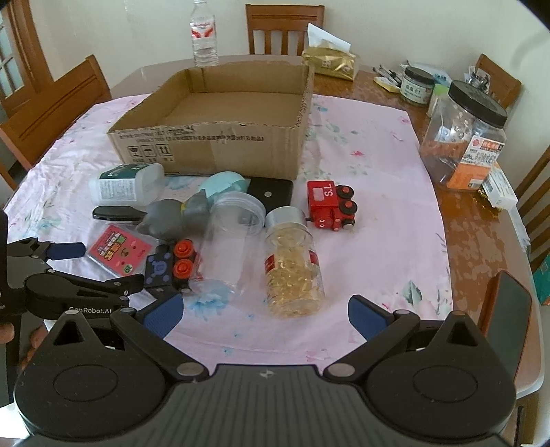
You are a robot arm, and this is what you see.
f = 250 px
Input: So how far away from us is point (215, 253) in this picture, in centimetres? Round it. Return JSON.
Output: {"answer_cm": 23}
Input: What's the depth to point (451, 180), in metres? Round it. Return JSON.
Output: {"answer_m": 0.28}
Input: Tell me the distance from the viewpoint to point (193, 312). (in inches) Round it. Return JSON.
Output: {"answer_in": 9}
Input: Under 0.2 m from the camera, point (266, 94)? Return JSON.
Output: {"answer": false}
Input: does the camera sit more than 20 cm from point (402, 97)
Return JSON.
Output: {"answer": true}
